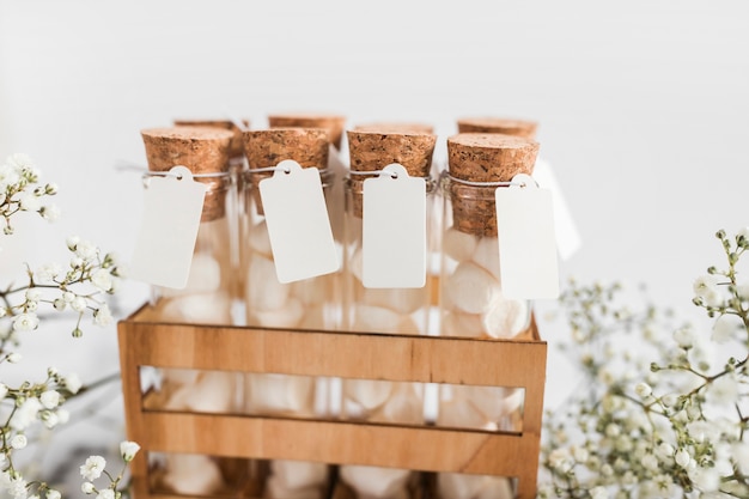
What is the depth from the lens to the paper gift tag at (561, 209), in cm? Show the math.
Edges: (539, 157), (571, 257)
True span across the line of sight ≈ 4.0 cm
Span in pixels = √((571 − 539)² + (257 − 157)²) = 105 px
Focal length ≈ 980 px
Depth = focal length × true span ÷ span in pixels = 980 × 4.0 ÷ 105 = 37.3 cm
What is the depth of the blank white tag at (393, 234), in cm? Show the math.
Edges: (394, 164), (393, 288)
True span across the line of sight ≈ 4.2 cm
Span in pixels = √((394 − 393)² + (288 − 164)²) = 124 px
Depth = focal length × true span ÷ span in pixels = 980 × 4.2 ÷ 124 = 33.2 cm
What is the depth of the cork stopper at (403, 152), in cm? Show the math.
Edges: (360, 127), (360, 217)
True span across the line of sight ≈ 3.1 cm
Span in pixels = 217 − 127 = 90 px
Depth = focal length × true span ÷ span in pixels = 980 × 3.1 ÷ 90 = 33.8 cm
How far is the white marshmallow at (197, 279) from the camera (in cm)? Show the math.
Edges: (158, 290), (221, 284)
True span across the line of sight ≈ 2.3 cm
Span in pixels = √((221 − 158)² + (290 − 284)²) = 63 px
Depth = focal length × true span ÷ span in pixels = 980 × 2.3 ÷ 63 = 35.8 cm
